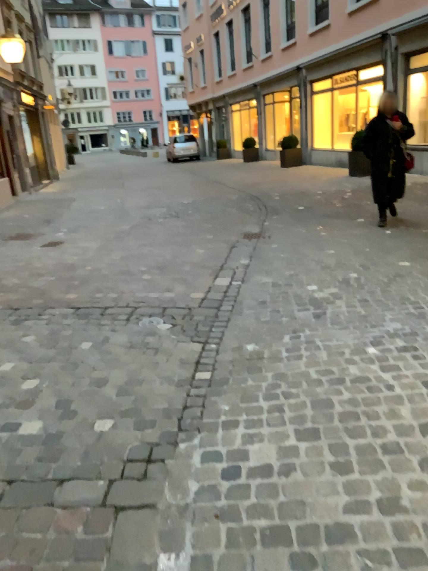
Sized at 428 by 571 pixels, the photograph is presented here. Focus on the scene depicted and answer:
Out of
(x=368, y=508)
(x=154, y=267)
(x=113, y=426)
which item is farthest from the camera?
(x=154, y=267)

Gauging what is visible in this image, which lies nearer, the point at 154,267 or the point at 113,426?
the point at 113,426

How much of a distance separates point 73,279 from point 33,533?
3.28 metres

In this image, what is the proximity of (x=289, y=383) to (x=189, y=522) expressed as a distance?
3.23ft

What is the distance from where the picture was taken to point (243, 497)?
5.62 ft

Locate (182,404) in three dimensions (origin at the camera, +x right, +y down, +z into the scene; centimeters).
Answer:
(-15, 63, 238)

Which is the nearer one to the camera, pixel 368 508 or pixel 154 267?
pixel 368 508

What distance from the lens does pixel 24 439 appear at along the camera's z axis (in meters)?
2.16

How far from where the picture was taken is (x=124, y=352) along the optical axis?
3.01 metres

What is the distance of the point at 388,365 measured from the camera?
2486mm

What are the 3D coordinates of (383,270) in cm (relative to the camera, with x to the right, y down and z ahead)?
(151, -8, 420)

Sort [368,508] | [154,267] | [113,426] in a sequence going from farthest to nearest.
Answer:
[154,267] → [113,426] → [368,508]

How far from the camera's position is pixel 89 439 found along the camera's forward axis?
2.13 m

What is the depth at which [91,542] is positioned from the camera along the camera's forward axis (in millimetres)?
1578

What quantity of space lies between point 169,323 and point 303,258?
1.94 meters

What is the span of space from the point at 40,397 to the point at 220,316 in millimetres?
1429

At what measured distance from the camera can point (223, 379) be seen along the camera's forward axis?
8.52ft

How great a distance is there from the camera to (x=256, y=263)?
15.8ft

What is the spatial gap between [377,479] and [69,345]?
2.14m

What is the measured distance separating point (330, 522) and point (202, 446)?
64 centimetres

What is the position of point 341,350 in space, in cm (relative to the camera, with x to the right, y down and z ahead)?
(74, 41, 273)

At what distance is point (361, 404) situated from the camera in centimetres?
218
